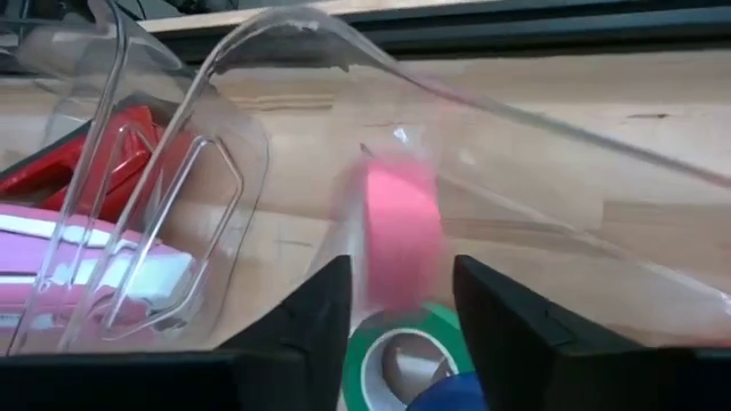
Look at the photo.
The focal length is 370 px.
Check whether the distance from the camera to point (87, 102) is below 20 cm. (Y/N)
N
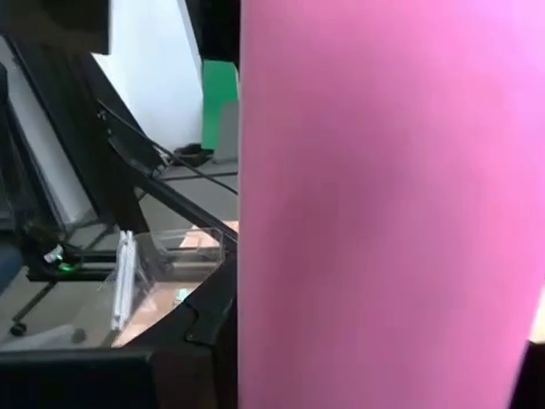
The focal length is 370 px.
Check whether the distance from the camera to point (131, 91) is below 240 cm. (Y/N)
N
